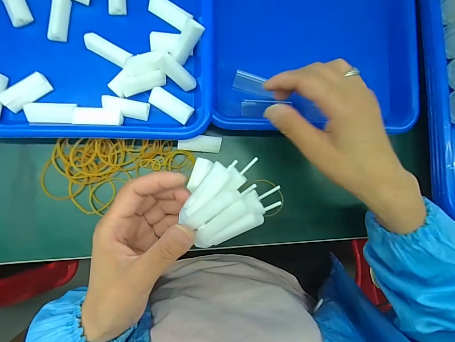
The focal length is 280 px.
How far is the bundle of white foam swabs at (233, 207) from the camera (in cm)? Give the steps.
Endpoints: (184, 204), (282, 204)
Real size ≈ 7.2 cm
Size in pixels = 282 − 184 = 98 px
Distance = focal length × real size / size in pixels = 280 × 7.2 / 98 = 20.6 cm
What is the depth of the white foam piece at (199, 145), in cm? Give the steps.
Endpoints: (177, 141), (220, 145)
Real size ≈ 4.7 cm
Size in pixels = √((220 − 177)² + (145 − 141)²) = 43 px
Distance = focal length × real size / size in pixels = 280 × 4.7 / 43 = 30.6 cm
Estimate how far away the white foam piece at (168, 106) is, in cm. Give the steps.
Endpoints: (150, 91), (190, 117)
Real size ≈ 5.0 cm
Size in pixels = √((190 − 150)² + (117 − 91)²) = 48 px
Distance = focal length × real size / size in pixels = 280 × 5.0 / 48 = 29.2 cm
